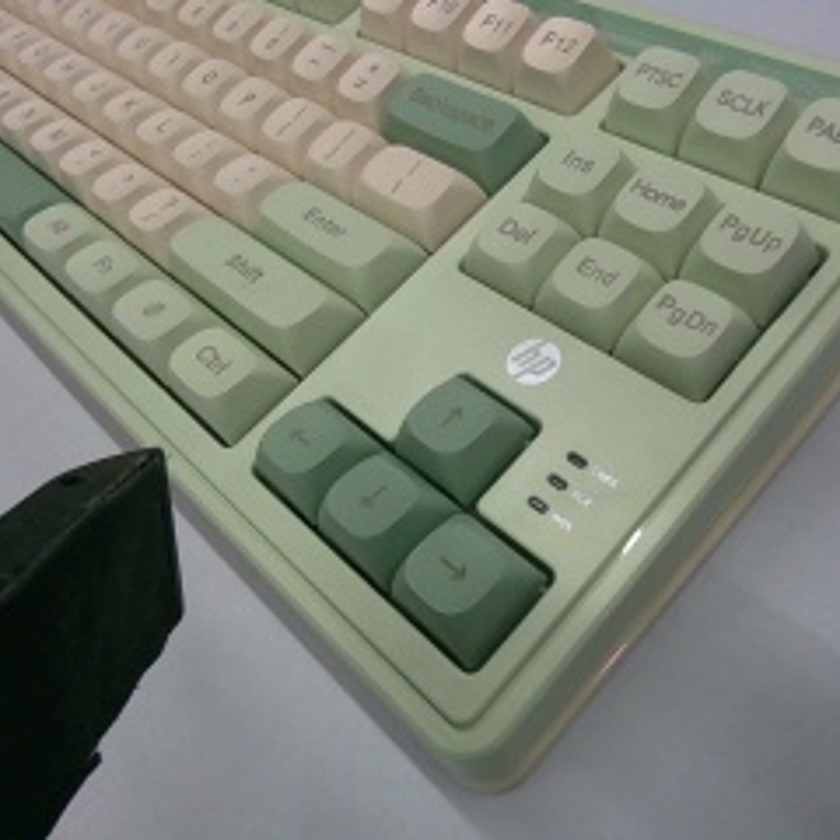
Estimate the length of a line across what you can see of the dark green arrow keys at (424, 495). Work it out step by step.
Physical size ≈ 3.6 cm
Opposite edges: (356, 569), (506, 408)
Apparent size = √((506 − 356)² + (569 − 408)²) = 220 px
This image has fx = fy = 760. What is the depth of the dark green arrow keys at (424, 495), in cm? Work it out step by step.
Depth = focal length × physical size ÷ apparent size = 760 × 3.6 ÷ 220 = 12.4 cm
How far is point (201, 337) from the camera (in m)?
0.148
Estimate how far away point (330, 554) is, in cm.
12.1
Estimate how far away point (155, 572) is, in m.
0.085
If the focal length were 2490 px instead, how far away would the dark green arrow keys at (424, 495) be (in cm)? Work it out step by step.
Depth = focal length × physical size ÷ apparent size = 2490 × 3.6 ÷ 220 = 40.7 cm
